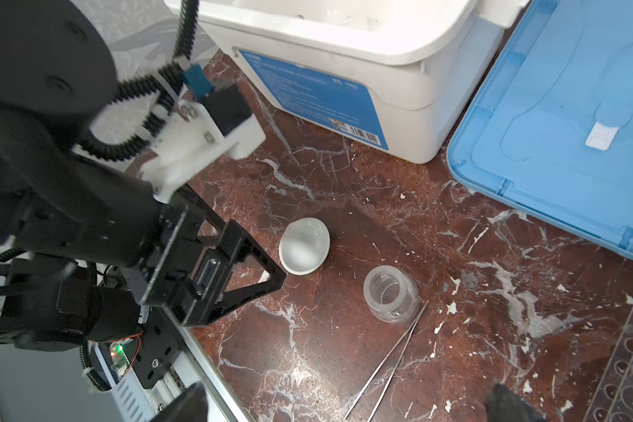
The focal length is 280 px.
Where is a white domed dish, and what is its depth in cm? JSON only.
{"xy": [305, 241], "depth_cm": 33.5}
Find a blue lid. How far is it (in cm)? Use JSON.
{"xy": [602, 136], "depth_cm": 26.9}
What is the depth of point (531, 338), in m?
0.246
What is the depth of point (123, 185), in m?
0.171
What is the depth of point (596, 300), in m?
0.239
